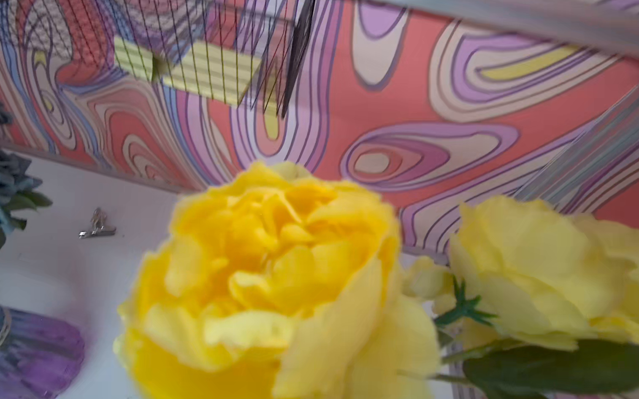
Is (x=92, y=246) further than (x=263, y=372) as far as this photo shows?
Yes

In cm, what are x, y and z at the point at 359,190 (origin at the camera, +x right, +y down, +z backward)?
(1.0, -0.2, -7.9)

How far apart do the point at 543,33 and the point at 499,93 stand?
0.081 meters

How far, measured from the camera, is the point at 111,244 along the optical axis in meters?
0.505

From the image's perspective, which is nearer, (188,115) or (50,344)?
(50,344)

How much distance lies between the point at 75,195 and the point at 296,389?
2.291 feet

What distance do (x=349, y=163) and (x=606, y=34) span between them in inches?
13.33

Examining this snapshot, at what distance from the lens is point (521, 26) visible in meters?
0.338

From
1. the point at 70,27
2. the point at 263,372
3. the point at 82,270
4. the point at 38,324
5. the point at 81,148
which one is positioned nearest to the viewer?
the point at 263,372

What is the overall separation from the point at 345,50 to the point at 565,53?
0.860 feet

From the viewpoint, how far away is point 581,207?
0.515 meters

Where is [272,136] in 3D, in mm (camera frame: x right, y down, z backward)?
(-91, -110, -521)

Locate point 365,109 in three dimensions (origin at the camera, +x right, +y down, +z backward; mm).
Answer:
(70, -135, -456)

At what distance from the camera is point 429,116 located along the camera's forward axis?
45.3 centimetres

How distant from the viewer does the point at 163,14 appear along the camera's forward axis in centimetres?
38.9

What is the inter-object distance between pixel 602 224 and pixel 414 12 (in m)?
0.329

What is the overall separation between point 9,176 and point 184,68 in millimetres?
181

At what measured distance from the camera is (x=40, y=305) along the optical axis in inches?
16.68

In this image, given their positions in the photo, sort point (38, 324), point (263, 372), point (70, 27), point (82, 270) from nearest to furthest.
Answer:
point (263, 372), point (38, 324), point (70, 27), point (82, 270)

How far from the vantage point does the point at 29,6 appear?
396mm

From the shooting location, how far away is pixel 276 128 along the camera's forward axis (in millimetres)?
506

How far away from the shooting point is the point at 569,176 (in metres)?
0.482

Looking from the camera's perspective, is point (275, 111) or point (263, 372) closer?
point (263, 372)
